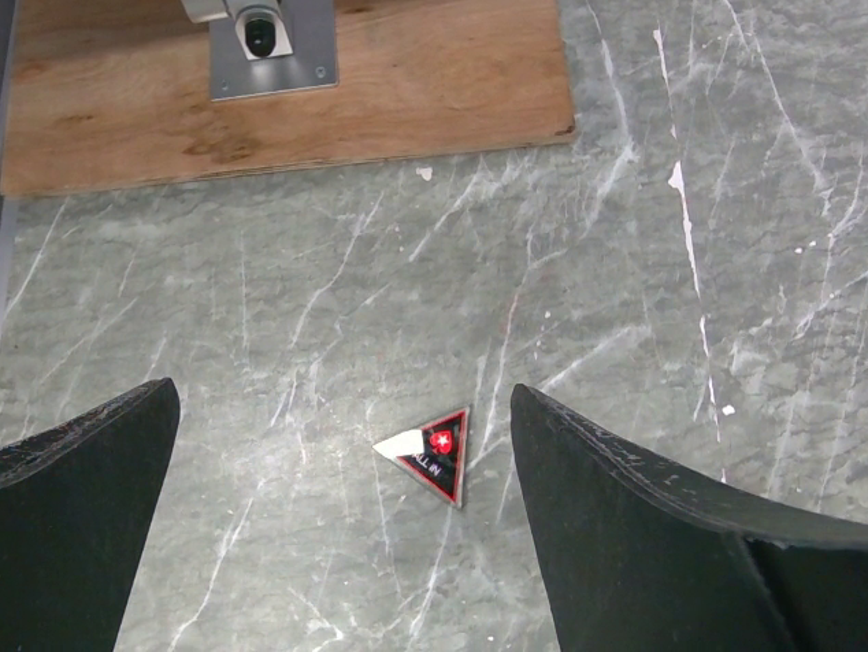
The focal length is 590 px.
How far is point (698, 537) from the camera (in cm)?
6.6
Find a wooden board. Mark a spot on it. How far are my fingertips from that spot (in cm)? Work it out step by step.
Where the fingertips would meet: pixel (340, 396), depth ~ 14.9 cm
Wooden board: pixel (453, 76), depth ~ 44.0 cm
Ahead = object depth - fingertip depth = 44.0 - 14.9 = 29.1 cm
Right of the fingertips ~ 7.2 cm
Down from the fingertips ~ -20.5 cm
Distance = sqrt(ahead**2 + right**2 + down**2) = sqrt(29.1**2 + 7.2**2 + (-20.5)**2) = 36.3 cm
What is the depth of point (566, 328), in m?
0.400
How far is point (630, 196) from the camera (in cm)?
41.6
